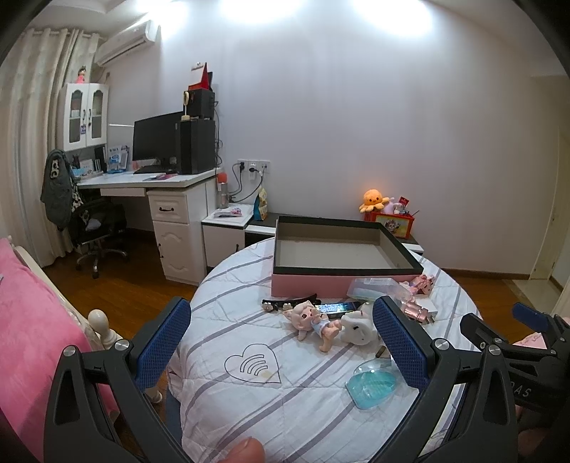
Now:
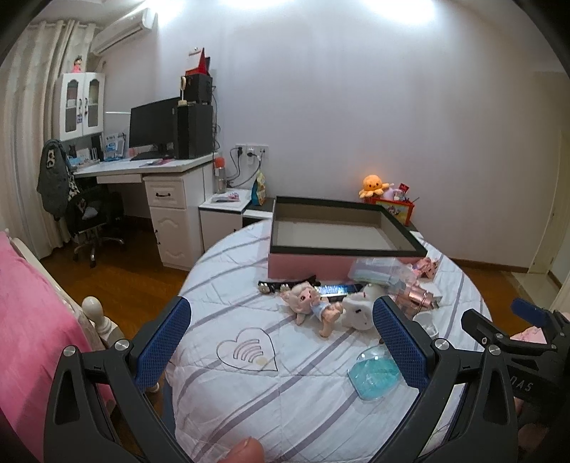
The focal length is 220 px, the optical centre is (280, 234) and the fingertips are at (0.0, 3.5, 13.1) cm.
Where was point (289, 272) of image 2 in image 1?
[291, 291]
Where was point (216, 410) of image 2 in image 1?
[224, 419]
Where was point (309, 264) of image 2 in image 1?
[310, 283]
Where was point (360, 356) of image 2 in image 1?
[357, 369]
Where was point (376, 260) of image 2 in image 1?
[373, 280]
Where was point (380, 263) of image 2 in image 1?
[377, 282]
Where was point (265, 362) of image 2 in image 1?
[270, 375]
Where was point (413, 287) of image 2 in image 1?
[408, 304]
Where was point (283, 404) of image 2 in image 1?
[286, 413]
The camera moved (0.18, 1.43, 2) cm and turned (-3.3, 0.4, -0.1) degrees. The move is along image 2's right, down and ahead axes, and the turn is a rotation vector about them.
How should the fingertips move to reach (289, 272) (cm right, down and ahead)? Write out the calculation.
In image 1: (291, 291)
Lens distortion: small
With the camera's turn undone = (291, 291) rotated by (3.3, -0.4, 0.1) degrees = (289, 278)
Parallax in y = 278 - 272 = 6 px, too small to triangulate
Depth ~ 34.5 cm
Right of the camera ~ 1.5 cm
Down from the camera ~ 6.1 cm
Offset = (right, down, depth) - fingertips = (1.5, 6.1, 34.5) - (0.0, 3.5, 13.1) = (1.5, 2.6, 21.4) cm
Would the fingertips close on that exact spot? no
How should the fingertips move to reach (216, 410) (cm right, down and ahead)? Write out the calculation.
In image 1: (224, 419)
Lens distortion: too large to triangulate
Depth ~ 15.5 cm
Right of the camera ~ -6.1 cm
Down from the camera ~ 17.0 cm
Offset = (right, down, depth) - fingertips = (-6.1, 17.0, 15.5) - (0.0, 3.5, 13.1) = (-6.1, 13.5, 2.4) cm
Would the fingertips close on that exact spot? no
